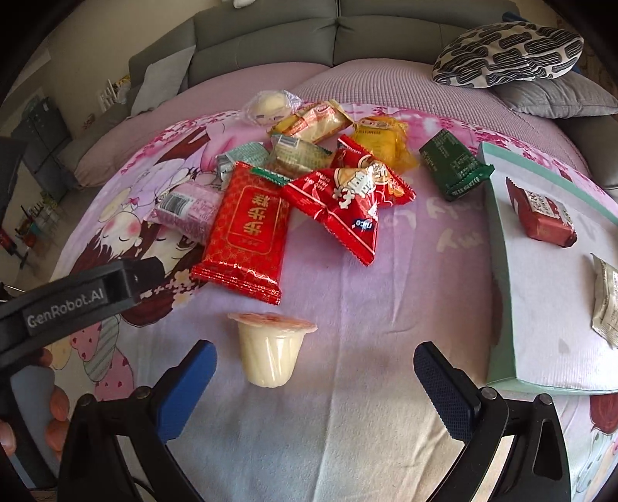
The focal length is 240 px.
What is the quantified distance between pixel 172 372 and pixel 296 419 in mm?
73

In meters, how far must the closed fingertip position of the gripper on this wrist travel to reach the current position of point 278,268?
0.06

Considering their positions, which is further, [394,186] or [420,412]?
[394,186]

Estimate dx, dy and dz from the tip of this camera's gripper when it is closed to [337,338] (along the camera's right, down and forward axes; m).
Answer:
(0.013, 0.001, 0.005)

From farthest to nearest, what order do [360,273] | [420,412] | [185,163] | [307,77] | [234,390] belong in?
[307,77] → [185,163] → [360,273] → [234,390] → [420,412]

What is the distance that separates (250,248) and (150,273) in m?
0.07

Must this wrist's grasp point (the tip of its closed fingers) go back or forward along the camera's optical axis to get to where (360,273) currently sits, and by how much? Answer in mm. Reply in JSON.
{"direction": "forward", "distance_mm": 23}

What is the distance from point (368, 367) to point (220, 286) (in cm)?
11.5

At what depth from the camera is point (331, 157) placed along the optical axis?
183 millimetres

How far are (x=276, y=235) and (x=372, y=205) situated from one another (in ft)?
0.23

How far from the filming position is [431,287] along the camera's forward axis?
139mm

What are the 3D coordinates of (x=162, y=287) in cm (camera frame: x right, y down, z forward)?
(-12.9, 1.3, 17.3)

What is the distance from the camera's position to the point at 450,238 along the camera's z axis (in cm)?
15.5

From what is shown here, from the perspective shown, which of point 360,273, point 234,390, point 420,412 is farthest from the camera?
point 360,273

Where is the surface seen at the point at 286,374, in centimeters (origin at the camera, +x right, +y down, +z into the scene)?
(-1.4, 5.4, 11.6)

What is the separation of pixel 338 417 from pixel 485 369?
0.09 metres

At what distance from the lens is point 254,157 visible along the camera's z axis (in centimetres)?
20.2

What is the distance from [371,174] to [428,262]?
0.229ft

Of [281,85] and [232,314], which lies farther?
[281,85]

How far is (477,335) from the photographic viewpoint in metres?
0.12

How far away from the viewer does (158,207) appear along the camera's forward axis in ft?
0.57

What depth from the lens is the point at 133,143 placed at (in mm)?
557

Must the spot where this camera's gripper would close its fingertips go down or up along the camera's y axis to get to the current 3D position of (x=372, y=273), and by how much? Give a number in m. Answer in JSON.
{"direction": "up", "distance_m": 0.036}

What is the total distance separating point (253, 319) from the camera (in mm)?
119

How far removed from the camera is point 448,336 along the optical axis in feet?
0.40

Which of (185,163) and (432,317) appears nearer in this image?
(432,317)

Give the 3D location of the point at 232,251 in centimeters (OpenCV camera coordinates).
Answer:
(-5.2, -1.3, 14.7)
